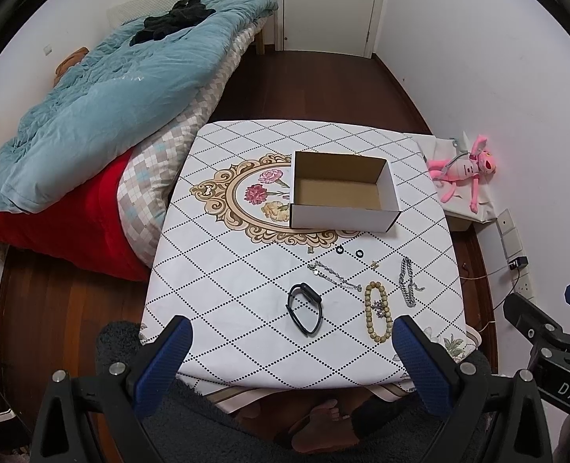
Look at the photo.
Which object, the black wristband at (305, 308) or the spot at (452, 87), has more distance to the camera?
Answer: The spot at (452, 87)
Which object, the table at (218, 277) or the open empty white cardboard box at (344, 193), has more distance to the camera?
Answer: The open empty white cardboard box
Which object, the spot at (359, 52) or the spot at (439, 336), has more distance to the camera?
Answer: The spot at (359, 52)
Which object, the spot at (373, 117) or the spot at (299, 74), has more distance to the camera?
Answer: The spot at (299, 74)
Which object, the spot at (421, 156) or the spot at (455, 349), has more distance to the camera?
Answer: The spot at (421, 156)
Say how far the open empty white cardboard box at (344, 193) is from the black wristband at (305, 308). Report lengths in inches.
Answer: 9.1 inches
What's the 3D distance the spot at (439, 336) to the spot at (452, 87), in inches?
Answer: 48.1 inches
